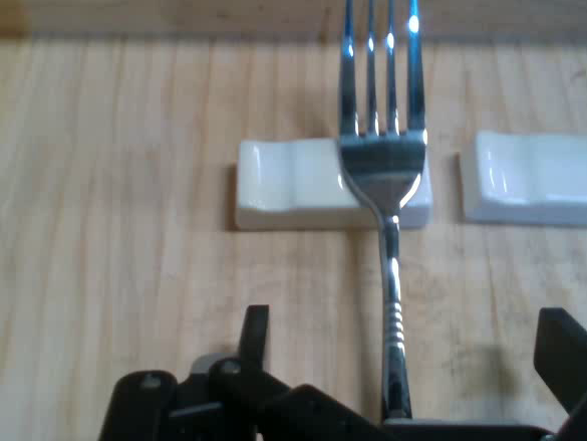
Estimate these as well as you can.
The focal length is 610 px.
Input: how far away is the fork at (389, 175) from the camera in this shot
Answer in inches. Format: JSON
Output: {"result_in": 8.8}
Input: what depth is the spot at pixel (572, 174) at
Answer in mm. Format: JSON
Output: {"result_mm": 231}
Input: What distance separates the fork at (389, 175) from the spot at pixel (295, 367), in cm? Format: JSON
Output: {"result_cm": 7.7}
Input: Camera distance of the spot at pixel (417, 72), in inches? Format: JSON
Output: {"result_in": 9.2}
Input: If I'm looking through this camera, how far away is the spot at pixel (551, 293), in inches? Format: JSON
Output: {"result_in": 8.9}
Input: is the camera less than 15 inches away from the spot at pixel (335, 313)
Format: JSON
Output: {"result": true}
